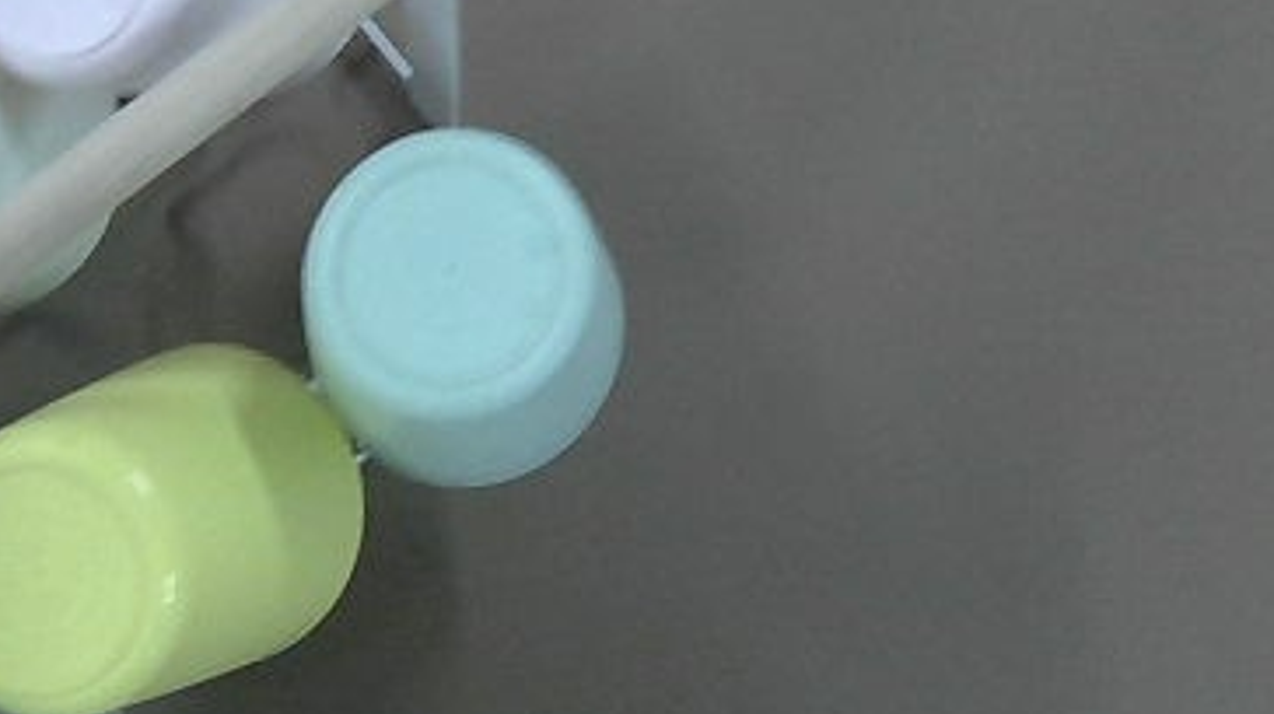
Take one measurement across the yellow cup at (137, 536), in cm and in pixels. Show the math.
Physical size ≈ 6.2 cm
Endpoints: (81, 393), (196, 683)
Size in pixels = √((196 - 81)² + (683 - 393)²) = 312 px
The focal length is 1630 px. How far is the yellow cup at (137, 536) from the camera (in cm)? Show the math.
Depth = focal length · physical size / size in pixels = 1630 · 6.2 / 312 = 32.4 cm
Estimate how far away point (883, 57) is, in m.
0.493
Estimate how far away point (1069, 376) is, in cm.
48.6
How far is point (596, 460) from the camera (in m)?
0.473
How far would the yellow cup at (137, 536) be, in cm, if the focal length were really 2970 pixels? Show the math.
Depth = focal length · physical size / size in pixels = 2970 · 6.2 / 312 = 59.0 cm
